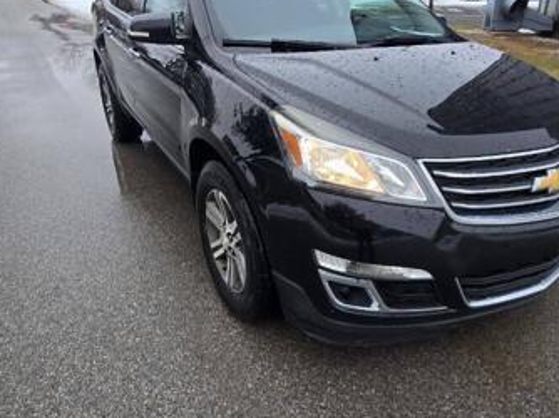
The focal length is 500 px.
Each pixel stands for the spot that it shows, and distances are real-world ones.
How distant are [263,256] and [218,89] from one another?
0.84 metres

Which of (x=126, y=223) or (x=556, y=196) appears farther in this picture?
(x=126, y=223)

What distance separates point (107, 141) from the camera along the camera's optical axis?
5.38 meters

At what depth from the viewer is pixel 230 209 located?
2.37 m

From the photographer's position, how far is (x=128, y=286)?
294 cm

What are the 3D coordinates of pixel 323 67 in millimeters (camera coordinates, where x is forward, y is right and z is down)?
(2302, 214, -662)

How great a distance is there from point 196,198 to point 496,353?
1715 mm

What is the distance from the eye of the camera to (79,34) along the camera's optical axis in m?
14.7

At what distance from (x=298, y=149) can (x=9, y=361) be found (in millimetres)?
1657

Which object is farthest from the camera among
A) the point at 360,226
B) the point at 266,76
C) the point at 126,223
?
the point at 126,223

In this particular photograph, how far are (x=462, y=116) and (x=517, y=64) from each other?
1.08 meters

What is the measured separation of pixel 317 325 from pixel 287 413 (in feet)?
1.28

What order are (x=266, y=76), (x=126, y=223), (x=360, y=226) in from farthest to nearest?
(x=126, y=223)
(x=266, y=76)
(x=360, y=226)

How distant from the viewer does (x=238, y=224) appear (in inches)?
89.2

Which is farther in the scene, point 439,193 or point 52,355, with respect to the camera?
point 52,355

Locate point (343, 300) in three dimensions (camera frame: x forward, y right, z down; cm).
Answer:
(191, 25, 35)

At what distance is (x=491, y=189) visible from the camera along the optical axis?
5.97 ft

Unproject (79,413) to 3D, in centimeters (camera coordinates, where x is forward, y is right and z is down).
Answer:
(211, -79, 82)

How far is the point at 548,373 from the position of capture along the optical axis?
220 centimetres

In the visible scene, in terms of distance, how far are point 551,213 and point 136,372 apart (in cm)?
190

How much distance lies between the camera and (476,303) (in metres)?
1.91

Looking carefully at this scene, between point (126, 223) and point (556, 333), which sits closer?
point (556, 333)

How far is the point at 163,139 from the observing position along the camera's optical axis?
3.48 m
